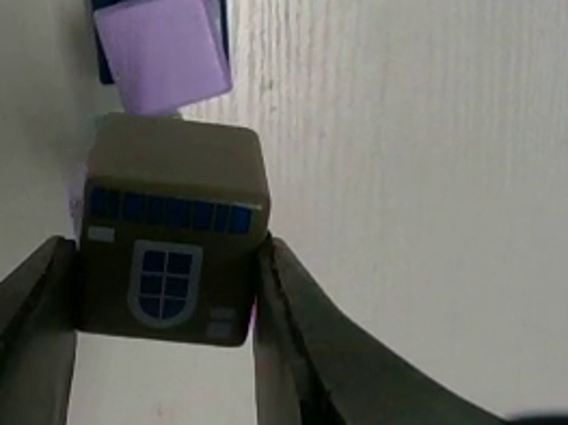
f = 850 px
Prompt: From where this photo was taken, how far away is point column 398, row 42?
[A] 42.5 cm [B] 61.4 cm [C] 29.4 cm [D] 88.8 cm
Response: [C] 29.4 cm

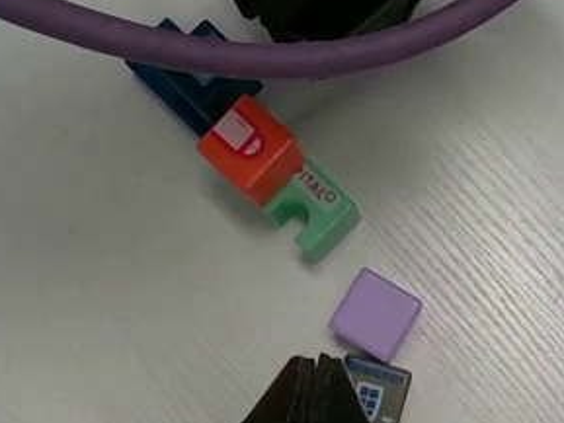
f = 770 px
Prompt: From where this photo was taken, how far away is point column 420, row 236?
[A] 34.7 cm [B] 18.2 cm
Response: [A] 34.7 cm

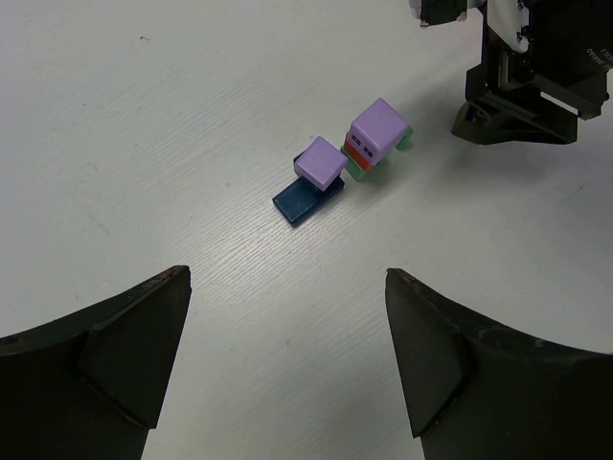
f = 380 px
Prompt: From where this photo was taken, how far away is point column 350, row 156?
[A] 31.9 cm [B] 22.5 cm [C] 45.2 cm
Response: [A] 31.9 cm

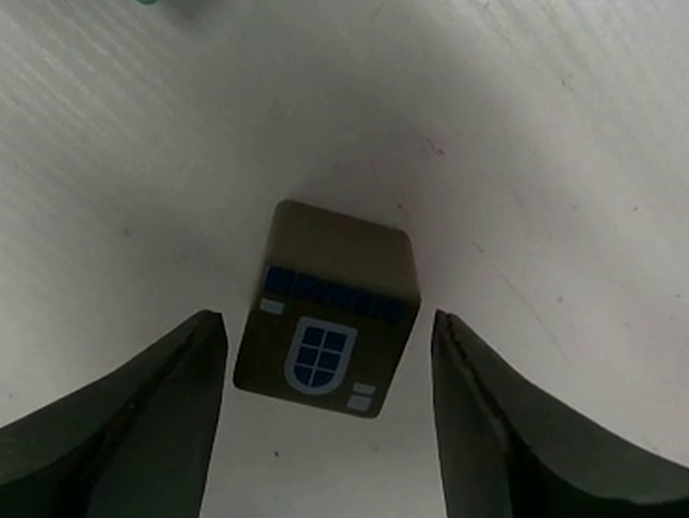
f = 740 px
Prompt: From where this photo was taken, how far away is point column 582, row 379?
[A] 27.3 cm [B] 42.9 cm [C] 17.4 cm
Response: [C] 17.4 cm

